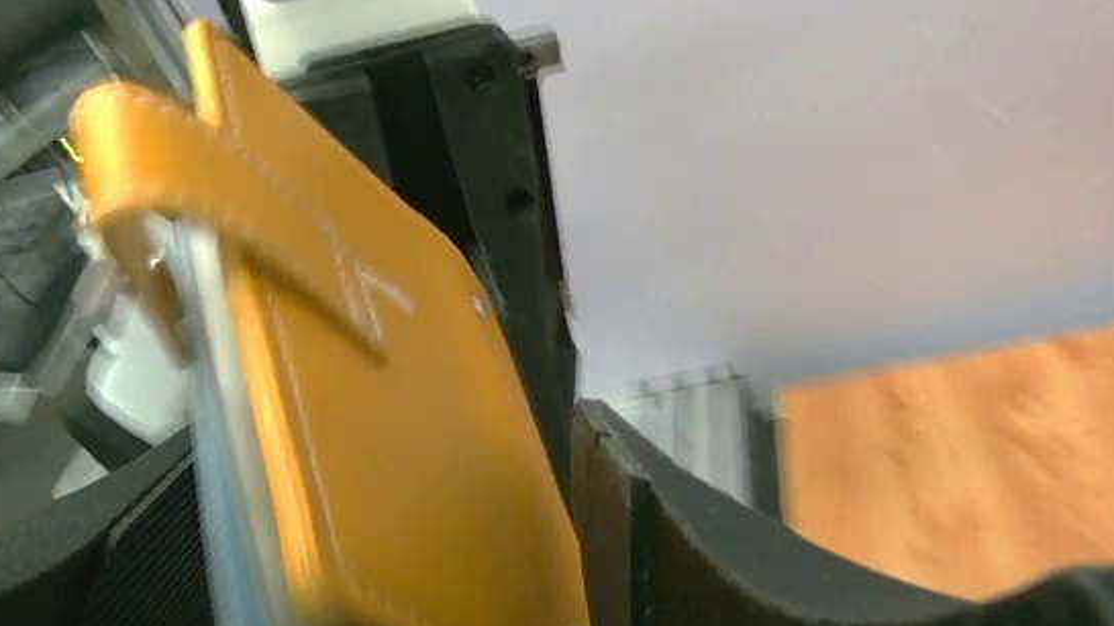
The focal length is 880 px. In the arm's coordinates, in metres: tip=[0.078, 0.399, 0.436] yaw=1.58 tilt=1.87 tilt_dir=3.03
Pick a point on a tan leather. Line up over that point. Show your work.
Tan leather: pixel (425, 531)
Spot straight below the gripper: (416, 417)
Gap right in the picture ≈ 0.010 m
Gap up in the picture ≈ -0.044 m
Picture right, in the arm's axes = (cos(yaw), sin(yaw)) = (cos(1.58), sin(1.58)) = (-0.009, 1.000)
Picture up, in the arm's axes = (-sin(yaw), cos(yaw)) = (-1.000, -0.009)
Move = gap right × picture right + gap up × picture up = 0.010 × (-0.009, 1.000) + (-0.044) × (-1.000, -0.009) = (0.044, 0.010) m
Goal = tip + move = (0.078, 0.399) + (0.044, 0.010) = (0.122, 0.409) m
Length of the move = √(0.044² + 0.010²) = 0.045 m
Lined up before the move (within 0.02 m)? 0.045 ≥ 0.02, so no
